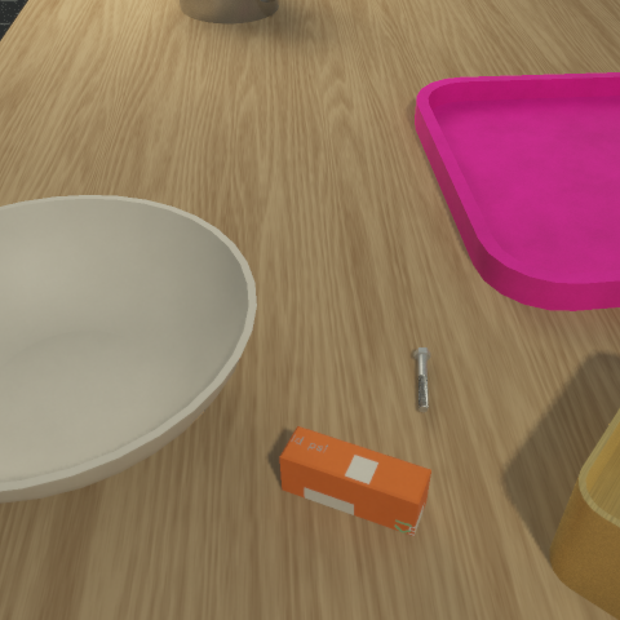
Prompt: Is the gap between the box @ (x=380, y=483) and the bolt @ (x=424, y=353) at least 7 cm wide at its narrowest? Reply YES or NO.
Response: NO

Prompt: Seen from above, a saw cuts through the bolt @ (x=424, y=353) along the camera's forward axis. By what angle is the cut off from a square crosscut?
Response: 84°

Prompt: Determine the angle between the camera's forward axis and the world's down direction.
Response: 48°

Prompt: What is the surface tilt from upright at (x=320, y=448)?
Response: 90°

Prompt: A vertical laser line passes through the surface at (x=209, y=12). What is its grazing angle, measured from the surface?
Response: 0°

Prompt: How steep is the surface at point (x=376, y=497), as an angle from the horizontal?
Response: 89°

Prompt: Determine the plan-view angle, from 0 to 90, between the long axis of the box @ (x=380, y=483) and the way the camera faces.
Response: 65°

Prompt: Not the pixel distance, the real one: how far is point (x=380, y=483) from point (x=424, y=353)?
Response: 8 cm

